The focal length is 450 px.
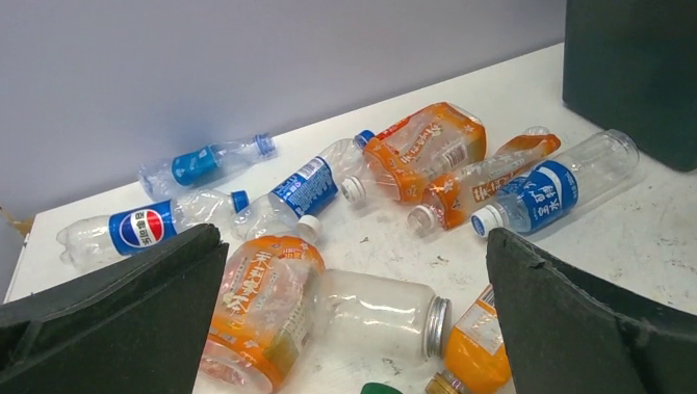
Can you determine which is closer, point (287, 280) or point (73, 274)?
point (287, 280)

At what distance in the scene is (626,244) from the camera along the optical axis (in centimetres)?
46.9

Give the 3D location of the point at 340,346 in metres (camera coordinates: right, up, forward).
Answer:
(-0.007, -0.146, 0.445)

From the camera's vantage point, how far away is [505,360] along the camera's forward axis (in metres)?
0.355

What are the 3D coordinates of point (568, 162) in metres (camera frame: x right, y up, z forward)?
(0.246, 0.038, 0.490)

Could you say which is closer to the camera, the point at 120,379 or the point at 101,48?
the point at 120,379

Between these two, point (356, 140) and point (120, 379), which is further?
point (356, 140)

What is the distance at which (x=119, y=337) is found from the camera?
90mm

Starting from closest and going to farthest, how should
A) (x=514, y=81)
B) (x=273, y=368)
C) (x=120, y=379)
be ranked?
1. (x=120, y=379)
2. (x=273, y=368)
3. (x=514, y=81)

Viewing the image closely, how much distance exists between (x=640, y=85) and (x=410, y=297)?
0.383 m

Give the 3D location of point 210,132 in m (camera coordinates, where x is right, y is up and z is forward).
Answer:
(-0.217, 0.102, 0.717)

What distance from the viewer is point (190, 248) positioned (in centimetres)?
12.4

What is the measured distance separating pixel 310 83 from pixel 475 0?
29.7 centimetres

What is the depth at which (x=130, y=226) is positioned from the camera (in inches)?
22.33

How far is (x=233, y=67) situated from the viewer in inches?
26.01

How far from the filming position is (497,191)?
19.94 inches

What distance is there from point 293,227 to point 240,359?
6.98 inches

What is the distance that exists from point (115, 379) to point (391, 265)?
436 millimetres

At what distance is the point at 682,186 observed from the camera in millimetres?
508

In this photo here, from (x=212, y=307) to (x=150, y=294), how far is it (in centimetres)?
4.2

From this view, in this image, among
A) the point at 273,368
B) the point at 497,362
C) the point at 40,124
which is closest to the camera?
the point at 497,362

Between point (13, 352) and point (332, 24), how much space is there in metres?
0.658

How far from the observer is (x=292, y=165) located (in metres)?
0.676
